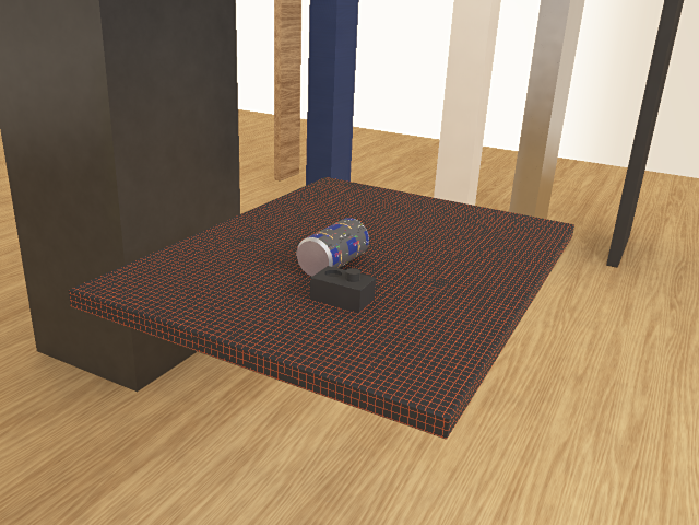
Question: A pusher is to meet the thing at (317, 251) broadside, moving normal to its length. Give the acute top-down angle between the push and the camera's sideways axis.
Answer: Roughly 30 degrees

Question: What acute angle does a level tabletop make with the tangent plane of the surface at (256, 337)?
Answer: Roughly 0 degrees

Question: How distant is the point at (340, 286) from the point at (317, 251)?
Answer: Roughly 99 millimeters

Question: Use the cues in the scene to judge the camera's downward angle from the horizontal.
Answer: Roughly 23 degrees

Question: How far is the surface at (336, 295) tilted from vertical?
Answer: Roughly 0 degrees

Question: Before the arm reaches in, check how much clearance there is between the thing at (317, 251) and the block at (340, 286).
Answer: Roughly 13 millimeters

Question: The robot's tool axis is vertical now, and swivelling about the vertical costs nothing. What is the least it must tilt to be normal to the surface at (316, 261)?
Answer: Roughly 90 degrees

